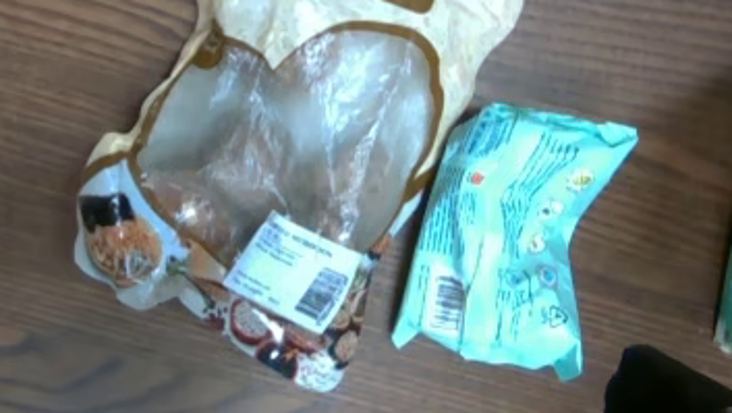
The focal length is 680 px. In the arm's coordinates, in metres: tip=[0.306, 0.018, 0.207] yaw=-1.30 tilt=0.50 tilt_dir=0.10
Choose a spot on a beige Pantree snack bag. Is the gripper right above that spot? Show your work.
Beige Pantree snack bag: pixel (247, 198)
Spot straight below the gripper: (239, 235)
Gap right in the image ≈ 0.003 m
Gap up in the image ≈ 0.016 m
Image right, in the arm's axes = (cos(yaw), sin(yaw)) = (cos(-1.30), sin(-1.30)) = (0.267, -0.964)
Image up, in the arm's axes = (-sin(yaw), cos(yaw)) = (0.964, 0.267)
Move = gap right × image right + gap up × image up = 0.003 × (0.267, -0.964) + 0.016 × (0.964, 0.267) = (0.016, 0.001) m
Goal = tip + move = (0.306, 0.018) + (0.016, 0.001) = (0.322, 0.019) m
Length of the move = √(0.016² + 0.001²) = 0.016 m
Lined up (within 0.02 m)? 0.016 < 0.02, so yes
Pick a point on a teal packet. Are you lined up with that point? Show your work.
Teal packet: pixel (527, 167)
Spot straight below the gripper: (239, 235)
Gap right in the image ≈ 0.122 m
Gap up in the image ≈ 0.031 m
Image right, in the arm's axes = (cos(yaw), sin(yaw)) = (cos(-1.30), sin(-1.30)) = (0.267, -0.964)
Image up, in the arm's axes = (-sin(yaw), cos(yaw)) = (0.964, 0.267)
Move = gap right × image right + gap up × image up = 0.122 × (0.267, -0.964) + 0.031 × (0.964, 0.267) = (0.062, -0.109) m
Goal = tip + move = (0.306, 0.018) + (0.062, -0.109) = (0.368, -0.091) m
Length of the move = √(0.062² + (-0.109)²) = 0.125 m
Lined up (within 0.02 m)? 0.125 ≥ 0.02, so no
